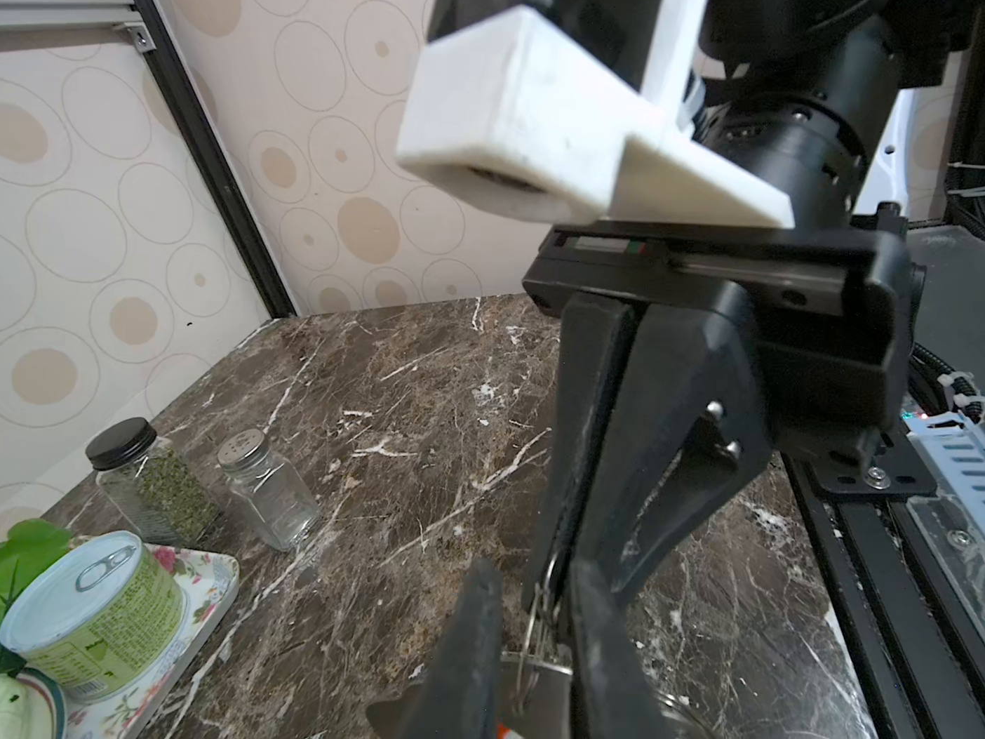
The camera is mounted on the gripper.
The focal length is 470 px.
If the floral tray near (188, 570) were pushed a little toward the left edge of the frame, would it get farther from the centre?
Yes
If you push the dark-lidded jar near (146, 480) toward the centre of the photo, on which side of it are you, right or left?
Left
